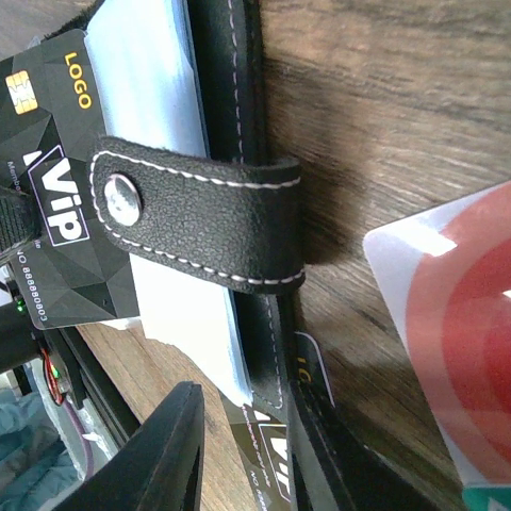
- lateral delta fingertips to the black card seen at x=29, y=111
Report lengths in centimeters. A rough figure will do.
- Looks like 7cm left.
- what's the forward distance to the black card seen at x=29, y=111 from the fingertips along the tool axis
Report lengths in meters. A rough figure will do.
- 0.06m along the approach axis.
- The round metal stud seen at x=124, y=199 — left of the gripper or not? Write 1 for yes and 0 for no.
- 1
